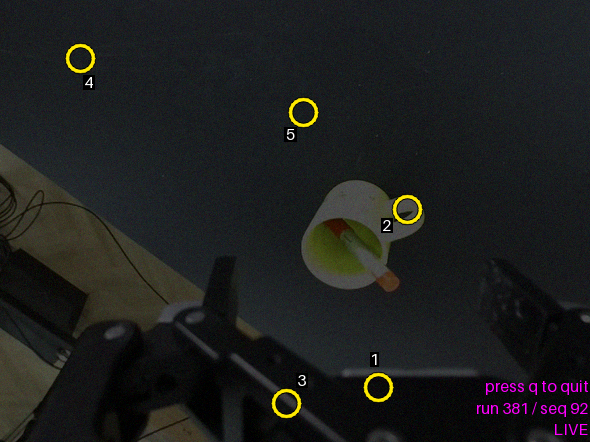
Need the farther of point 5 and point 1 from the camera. point 5
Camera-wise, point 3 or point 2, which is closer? point 3
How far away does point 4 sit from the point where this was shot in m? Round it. 0.55
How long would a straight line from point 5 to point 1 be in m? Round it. 0.44
